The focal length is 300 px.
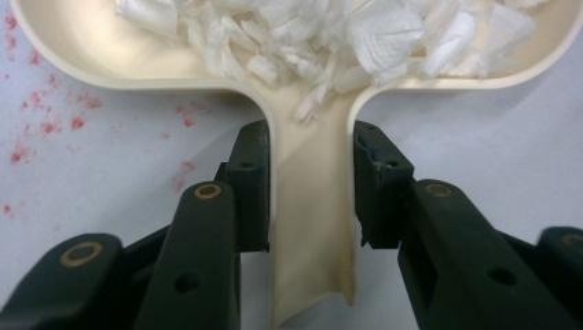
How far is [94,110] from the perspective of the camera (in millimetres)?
105

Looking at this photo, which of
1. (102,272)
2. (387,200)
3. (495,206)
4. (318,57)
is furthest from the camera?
(495,206)

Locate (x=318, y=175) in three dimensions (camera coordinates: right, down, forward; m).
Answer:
(0.009, 0.003, 0.097)

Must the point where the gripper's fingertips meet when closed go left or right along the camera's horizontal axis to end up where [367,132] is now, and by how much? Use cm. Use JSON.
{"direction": "right", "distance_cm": 1.7}

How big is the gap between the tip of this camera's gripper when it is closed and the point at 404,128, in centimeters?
3.8

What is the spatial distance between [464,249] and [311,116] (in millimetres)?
60

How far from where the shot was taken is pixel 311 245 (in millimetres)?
98

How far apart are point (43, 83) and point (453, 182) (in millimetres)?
153

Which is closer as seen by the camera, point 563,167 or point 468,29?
point 468,29

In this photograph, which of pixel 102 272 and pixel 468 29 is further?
pixel 468 29

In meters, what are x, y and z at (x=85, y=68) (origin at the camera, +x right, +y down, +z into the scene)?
(-0.060, -0.028, 0.086)

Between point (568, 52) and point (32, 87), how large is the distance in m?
0.196

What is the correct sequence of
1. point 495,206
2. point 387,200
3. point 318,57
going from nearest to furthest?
point 387,200, point 318,57, point 495,206

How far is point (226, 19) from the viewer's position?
0.299ft

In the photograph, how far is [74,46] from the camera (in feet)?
0.302

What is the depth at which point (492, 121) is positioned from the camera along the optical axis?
112 mm

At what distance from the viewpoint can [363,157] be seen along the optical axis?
0.079 m

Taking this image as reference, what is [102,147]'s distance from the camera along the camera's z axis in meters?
0.106

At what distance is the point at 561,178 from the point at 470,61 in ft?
0.210

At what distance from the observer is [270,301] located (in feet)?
0.314

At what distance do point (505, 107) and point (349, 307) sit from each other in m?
0.094

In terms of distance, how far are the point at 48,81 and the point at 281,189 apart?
0.091m

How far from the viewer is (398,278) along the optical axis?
0.366 ft

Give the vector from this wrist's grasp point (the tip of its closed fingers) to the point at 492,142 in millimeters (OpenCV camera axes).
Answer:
(71, -4, 4)

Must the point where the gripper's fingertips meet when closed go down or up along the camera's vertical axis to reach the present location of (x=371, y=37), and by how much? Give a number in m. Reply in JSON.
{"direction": "up", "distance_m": 0.031}

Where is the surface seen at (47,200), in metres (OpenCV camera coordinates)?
(-0.088, 0.012, 0.106)

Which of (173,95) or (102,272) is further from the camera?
(173,95)
